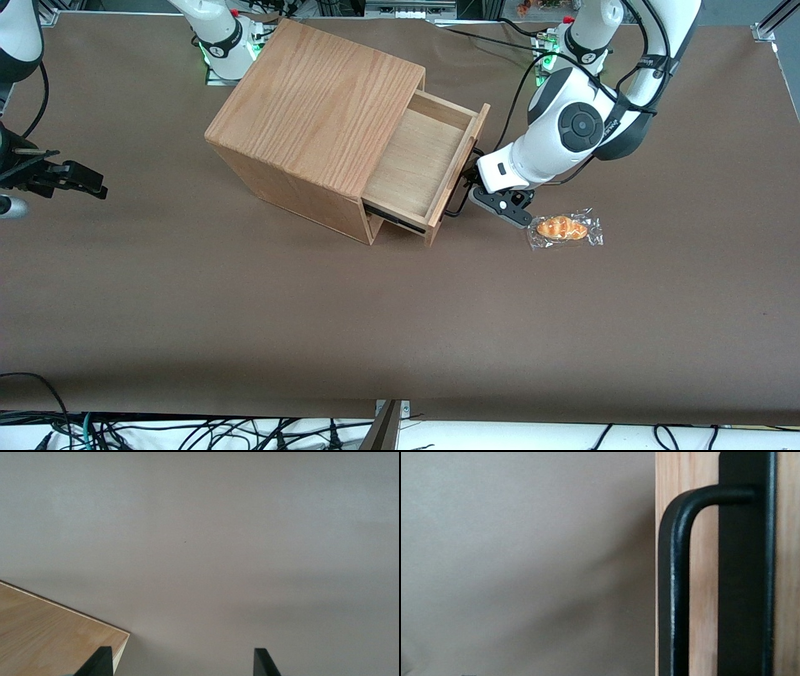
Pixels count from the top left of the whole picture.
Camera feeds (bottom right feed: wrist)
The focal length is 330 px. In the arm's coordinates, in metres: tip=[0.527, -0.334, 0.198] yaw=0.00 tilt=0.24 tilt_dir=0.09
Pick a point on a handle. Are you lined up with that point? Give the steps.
Handle: pixel (672, 632)
Where the gripper would land: (540, 586)
Gap right in the image: about 0.026 m
Gap up in the image: about 0.035 m (as if seen from straight overhead; perspective puts the point's pixel below the landing spot)
Image right, in the arm's axes = (cos(yaw), sin(yaw)) = (cos(0.00), sin(0.00)) = (1.000, 0.000)
Image up, in the arm's axes = (-sin(yaw), cos(yaw)) = (0.000, 1.000)
Move = gap right * image right + gap up * image up = 0.026 * (1.000, 0.000) + 0.035 * (0.000, 1.000) = (0.026, 0.035) m
New position = tip + move = (0.527, -0.334) + (0.026, 0.035) = (0.553, -0.299) m
Distance to move = sqrt(0.026^2 + 0.035^2) = 0.044 m
Lined up (within 0.02 m)? 0.044 >= 0.02, so no
